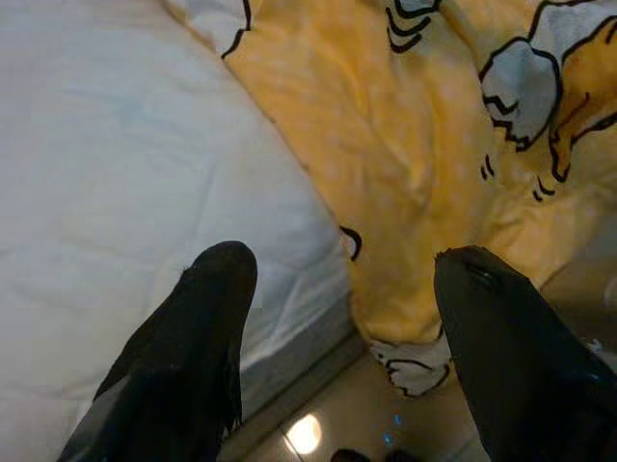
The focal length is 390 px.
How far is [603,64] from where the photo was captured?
379 millimetres

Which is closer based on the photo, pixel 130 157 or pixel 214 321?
pixel 214 321

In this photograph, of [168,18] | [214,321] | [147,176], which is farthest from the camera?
[168,18]

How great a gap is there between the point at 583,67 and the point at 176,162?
15.59 inches

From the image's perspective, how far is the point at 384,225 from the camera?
0.349m

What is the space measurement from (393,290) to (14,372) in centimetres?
31.8

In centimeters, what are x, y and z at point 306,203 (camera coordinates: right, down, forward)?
(-0.4, -2.4, 33.0)

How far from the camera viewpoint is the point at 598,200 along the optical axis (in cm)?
48.3

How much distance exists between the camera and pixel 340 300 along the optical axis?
369 millimetres

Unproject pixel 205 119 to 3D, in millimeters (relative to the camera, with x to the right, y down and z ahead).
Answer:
(-94, -101, 351)

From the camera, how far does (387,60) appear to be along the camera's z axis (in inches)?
13.62

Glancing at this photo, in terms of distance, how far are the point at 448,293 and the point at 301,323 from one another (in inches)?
10.37

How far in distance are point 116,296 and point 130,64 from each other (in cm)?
23.8

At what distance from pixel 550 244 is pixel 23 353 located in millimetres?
527

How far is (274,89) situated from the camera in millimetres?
346

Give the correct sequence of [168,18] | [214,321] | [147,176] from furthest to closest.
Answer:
[168,18]
[147,176]
[214,321]

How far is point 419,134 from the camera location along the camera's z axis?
342mm

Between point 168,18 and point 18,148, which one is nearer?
point 18,148

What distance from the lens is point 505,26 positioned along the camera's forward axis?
1.145 ft

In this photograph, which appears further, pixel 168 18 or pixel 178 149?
pixel 168 18

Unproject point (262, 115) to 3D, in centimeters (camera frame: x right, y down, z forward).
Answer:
(-4.3, -10.6, 35.2)

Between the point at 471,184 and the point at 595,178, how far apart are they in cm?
20.6

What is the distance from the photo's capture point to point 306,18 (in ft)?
1.204
